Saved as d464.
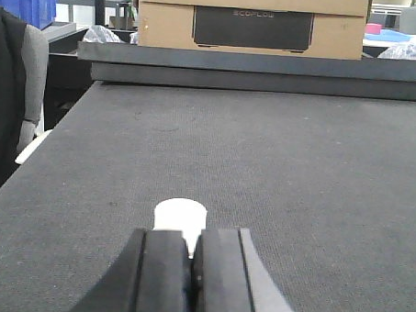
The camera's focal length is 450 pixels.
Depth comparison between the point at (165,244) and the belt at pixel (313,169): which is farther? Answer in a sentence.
Of the pair the point at (165,244) and the belt at pixel (313,169), the one farther out is the belt at pixel (313,169).

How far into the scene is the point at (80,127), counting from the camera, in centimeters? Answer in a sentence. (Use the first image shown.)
The camera sees the point at (80,127) at a depth of 66.7 centimetres.

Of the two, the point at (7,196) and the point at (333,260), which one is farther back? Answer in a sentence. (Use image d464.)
Of the point at (7,196) and the point at (333,260), the camera is farther from the point at (7,196).

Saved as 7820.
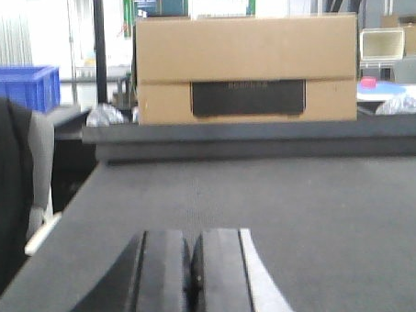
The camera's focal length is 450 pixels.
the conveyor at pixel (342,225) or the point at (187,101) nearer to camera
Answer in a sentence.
Of the conveyor at pixel (342,225) and the point at (187,101), the shallower in depth is the conveyor at pixel (342,225).

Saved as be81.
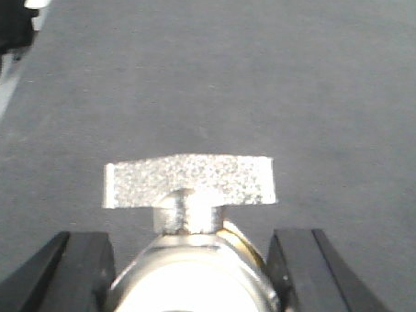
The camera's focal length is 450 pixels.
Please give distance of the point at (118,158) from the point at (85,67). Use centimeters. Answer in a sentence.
The straight-line distance between the point at (118,158) and the point at (85,67) is 17.7 centimetres.

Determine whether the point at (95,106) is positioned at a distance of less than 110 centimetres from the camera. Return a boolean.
True

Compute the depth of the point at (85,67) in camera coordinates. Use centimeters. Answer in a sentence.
The point at (85,67) is at a depth of 60.0 centimetres.

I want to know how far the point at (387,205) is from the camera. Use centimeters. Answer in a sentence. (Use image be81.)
The distance from the camera to the point at (387,205) is 46.7 centimetres.

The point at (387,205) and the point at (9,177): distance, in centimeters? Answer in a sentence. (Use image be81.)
In the real scene, the point at (387,205) and the point at (9,177) are separated by 38.5 centimetres, point to point.

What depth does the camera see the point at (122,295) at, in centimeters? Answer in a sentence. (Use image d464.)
The point at (122,295) has a depth from the camera of 8.5 centimetres.

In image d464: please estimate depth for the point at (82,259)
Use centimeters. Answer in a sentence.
The depth of the point at (82,259) is 37.2 centimetres.

